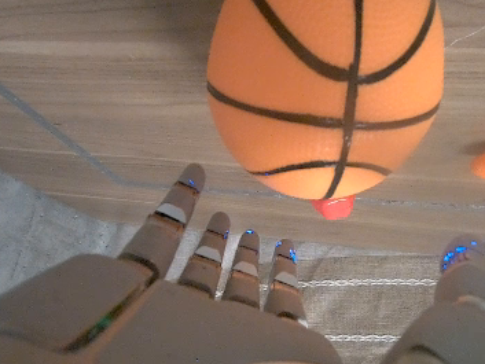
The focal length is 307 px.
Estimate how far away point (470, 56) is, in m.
0.20
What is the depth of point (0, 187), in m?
0.52
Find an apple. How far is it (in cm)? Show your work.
Position in the image: (337, 209)
Edge pixels: (316, 211), (352, 206)
Size in pixels = √((352 − 316)² + (211 − 206)²) = 36 px
Actual size ≈ 3.9 cm
Depth = focal length × actual size ÷ size in pixels = 307 × 3.9 ÷ 36 = 33.3 cm
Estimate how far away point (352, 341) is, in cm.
64.4
